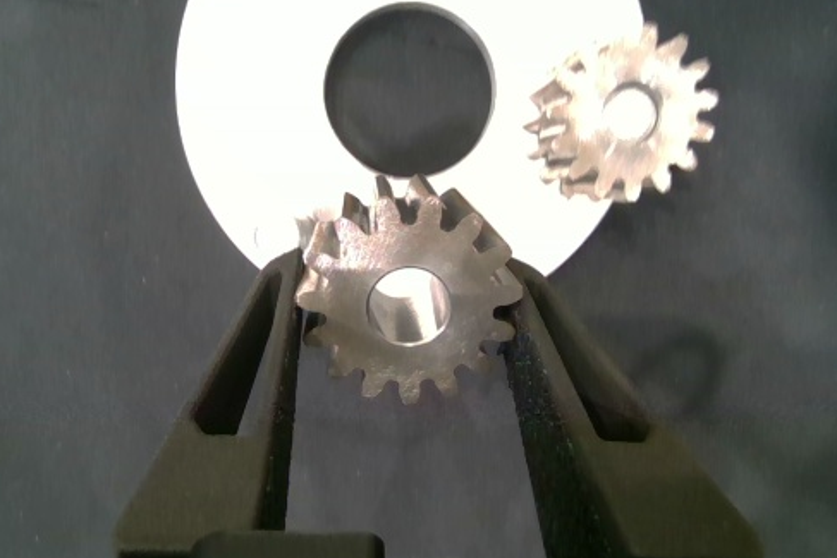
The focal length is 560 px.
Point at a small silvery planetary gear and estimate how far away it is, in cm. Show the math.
Pixel: (408, 285)
Opposite edges: (332, 222), (482, 371)
Size in the image = √((482 − 332)² + (371 − 222)²) = 211 px
Actual size ≈ 4.0 cm
Distance = focal length × actual size / size in the image = 560 × 4.0 / 211 = 10.6 cm
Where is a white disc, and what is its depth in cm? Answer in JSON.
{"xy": [277, 170], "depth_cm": 17.0}
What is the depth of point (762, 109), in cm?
17.4
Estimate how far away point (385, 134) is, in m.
0.172
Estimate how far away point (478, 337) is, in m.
0.103
